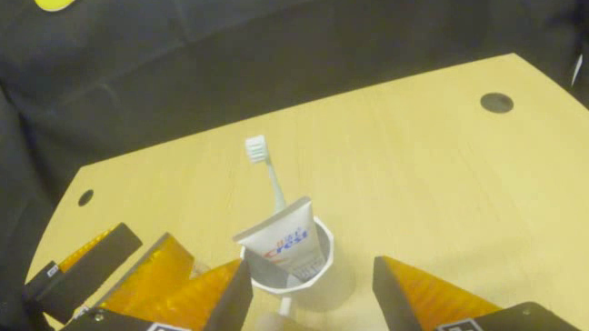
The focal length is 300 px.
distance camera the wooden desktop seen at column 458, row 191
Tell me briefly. About 0.298 meters from the camera.
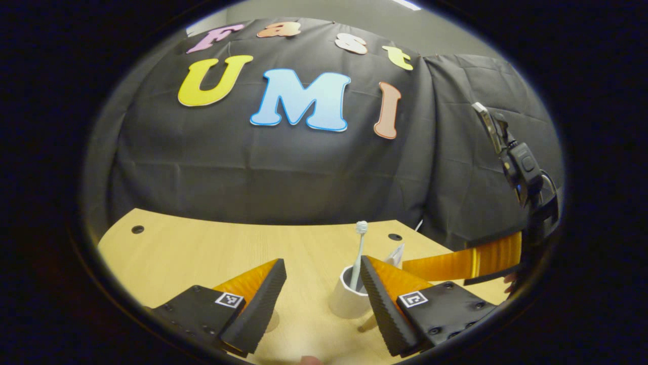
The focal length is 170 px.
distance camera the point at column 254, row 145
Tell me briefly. About 0.612 meters from the camera.
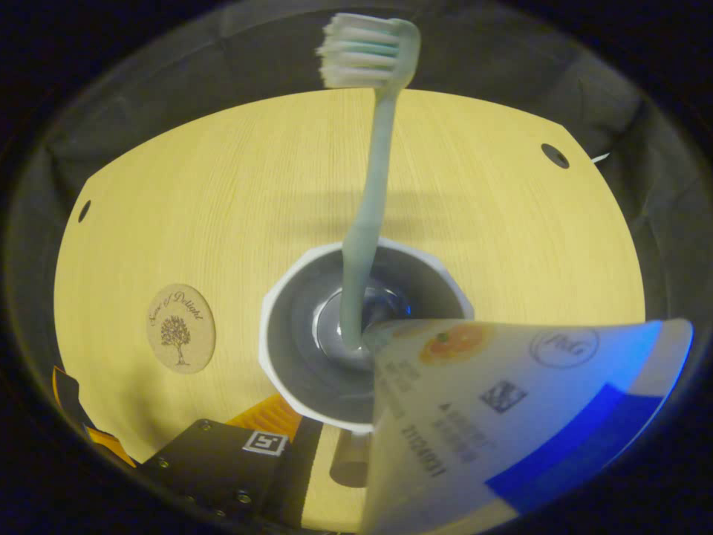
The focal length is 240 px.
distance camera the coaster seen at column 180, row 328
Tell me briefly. About 0.167 meters from the camera.
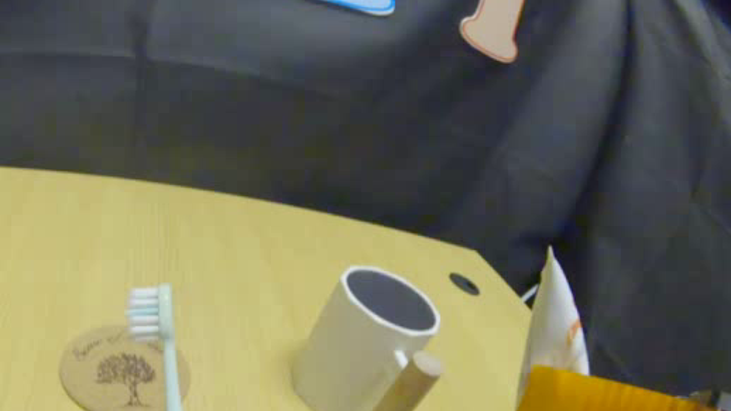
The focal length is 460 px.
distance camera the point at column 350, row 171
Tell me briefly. About 0.898 meters from the camera.
